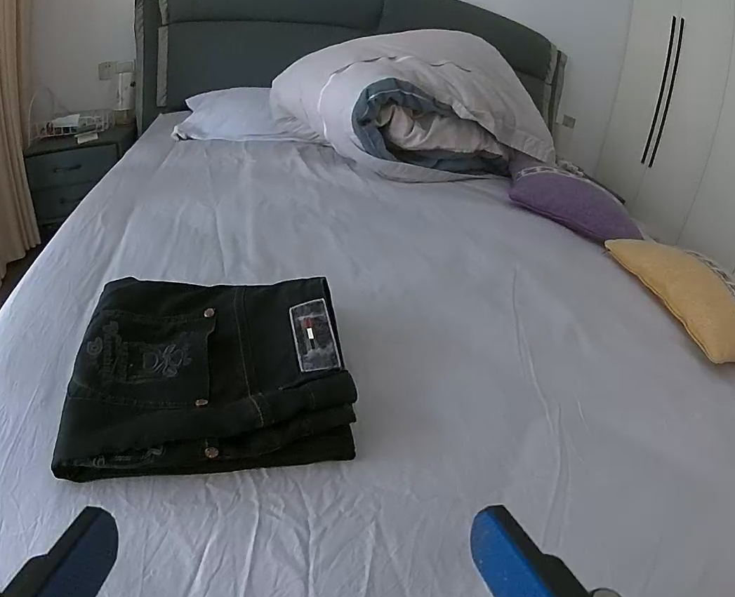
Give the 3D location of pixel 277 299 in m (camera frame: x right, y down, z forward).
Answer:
(-0.096, 0.000, 0.459)

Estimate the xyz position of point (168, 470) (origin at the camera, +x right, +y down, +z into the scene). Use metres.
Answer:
(-0.154, 0.131, 0.290)

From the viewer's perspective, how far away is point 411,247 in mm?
775

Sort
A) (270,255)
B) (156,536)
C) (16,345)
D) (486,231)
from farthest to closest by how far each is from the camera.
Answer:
(486,231)
(270,255)
(16,345)
(156,536)

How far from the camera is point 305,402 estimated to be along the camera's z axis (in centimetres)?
33.8

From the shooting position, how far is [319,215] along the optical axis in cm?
82.5

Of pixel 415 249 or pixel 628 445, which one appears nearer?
pixel 628 445

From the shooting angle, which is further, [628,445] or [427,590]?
[628,445]

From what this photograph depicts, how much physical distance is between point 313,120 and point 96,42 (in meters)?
1.472

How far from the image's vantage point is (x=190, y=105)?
1.628m

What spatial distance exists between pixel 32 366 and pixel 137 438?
0.645 ft

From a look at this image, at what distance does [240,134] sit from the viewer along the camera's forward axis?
1334 mm

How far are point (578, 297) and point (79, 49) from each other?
2.318 meters

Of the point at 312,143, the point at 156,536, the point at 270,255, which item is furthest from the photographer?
the point at 312,143

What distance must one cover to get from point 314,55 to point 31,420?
4.213 ft

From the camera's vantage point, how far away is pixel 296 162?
1142 mm

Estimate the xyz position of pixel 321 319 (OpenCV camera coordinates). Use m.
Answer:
(-0.046, 0.021, 0.433)

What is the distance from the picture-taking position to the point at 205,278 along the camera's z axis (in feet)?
1.802

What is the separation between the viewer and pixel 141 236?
63.0 cm

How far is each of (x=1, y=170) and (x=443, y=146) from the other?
1.651 m

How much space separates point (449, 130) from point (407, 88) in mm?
184

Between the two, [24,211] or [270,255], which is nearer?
[270,255]

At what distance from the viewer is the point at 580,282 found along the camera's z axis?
2.671ft
